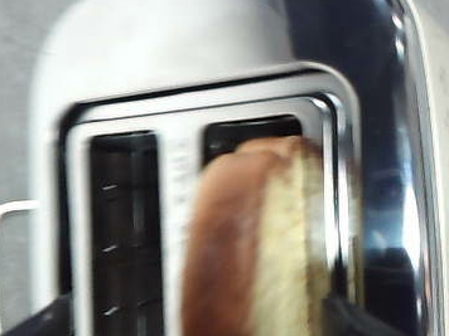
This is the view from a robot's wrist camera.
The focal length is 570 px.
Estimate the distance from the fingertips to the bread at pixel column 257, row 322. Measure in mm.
The fingertips are 25 millimeters from the bread at pixel column 257, row 322.
